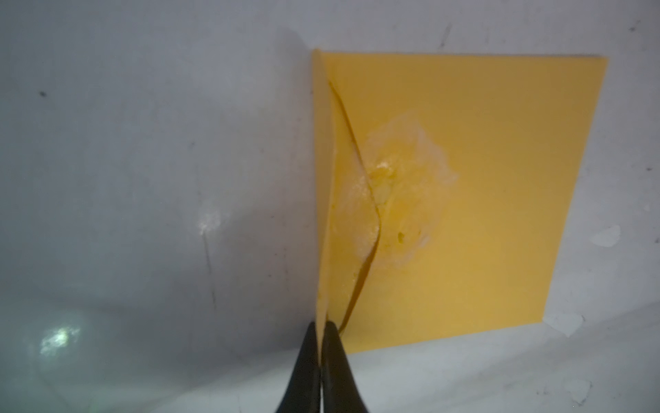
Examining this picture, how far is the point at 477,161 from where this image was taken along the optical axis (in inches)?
3.32

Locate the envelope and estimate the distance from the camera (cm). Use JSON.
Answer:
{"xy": [501, 214], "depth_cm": 9.2}

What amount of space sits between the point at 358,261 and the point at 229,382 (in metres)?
0.070

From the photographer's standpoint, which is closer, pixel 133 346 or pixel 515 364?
pixel 133 346

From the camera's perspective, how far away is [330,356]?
0.241 feet

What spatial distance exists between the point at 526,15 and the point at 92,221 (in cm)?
14.8

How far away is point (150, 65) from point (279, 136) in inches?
1.46

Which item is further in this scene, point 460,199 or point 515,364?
point 515,364

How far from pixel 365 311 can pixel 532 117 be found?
0.302ft

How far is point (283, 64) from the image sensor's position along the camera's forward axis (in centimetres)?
6.6

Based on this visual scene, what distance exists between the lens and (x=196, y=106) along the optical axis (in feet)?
0.215

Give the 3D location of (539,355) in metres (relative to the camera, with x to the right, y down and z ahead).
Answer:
(0.115, 0.076, 0.123)

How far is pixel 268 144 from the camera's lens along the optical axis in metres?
0.072

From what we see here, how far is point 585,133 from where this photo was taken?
0.090 m

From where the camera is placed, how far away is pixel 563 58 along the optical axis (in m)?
0.080

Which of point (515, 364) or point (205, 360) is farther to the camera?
point (515, 364)

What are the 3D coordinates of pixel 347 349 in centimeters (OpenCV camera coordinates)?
(1.0, 5.8, 9.8)

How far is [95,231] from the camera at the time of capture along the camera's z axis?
0.070m
